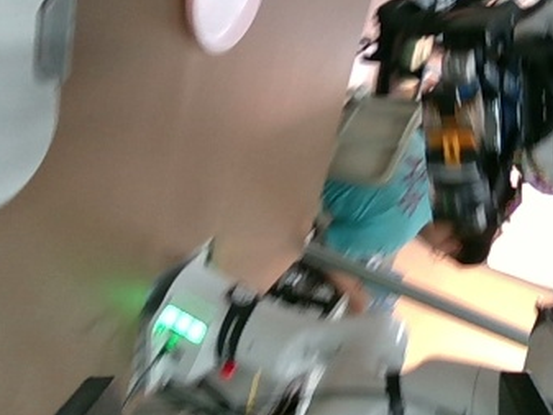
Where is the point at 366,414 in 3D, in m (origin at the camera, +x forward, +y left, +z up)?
(0.947, -0.133, -0.299)

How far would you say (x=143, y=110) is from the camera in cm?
82.3

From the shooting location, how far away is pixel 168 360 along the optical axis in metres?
1.059

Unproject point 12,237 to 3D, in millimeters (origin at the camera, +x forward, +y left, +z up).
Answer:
(701, 271, -28)

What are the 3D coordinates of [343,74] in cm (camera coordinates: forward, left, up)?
(152.0, -16.4, 32.4)

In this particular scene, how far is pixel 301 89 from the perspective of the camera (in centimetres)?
129.8

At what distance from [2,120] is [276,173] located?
0.905 metres

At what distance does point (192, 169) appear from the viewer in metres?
1.002

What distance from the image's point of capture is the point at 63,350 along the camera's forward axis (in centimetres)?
86.8

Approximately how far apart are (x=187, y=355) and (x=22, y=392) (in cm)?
26.6

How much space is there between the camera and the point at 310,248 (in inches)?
68.50

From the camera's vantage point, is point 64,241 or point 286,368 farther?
point 286,368

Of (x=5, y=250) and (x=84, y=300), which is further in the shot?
(x=84, y=300)

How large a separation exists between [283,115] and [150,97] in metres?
0.468

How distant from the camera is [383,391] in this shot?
94.5cm

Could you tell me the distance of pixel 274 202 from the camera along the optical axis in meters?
1.400

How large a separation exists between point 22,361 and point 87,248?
146 millimetres

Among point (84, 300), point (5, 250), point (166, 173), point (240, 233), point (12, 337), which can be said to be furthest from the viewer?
point (240, 233)

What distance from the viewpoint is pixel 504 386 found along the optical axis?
0.142 meters

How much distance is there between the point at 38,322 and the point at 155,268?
0.769 feet

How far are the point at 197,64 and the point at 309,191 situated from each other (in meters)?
0.749

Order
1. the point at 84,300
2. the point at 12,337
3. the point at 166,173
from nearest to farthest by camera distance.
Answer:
the point at 12,337 < the point at 84,300 < the point at 166,173

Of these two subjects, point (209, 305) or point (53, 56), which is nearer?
point (53, 56)
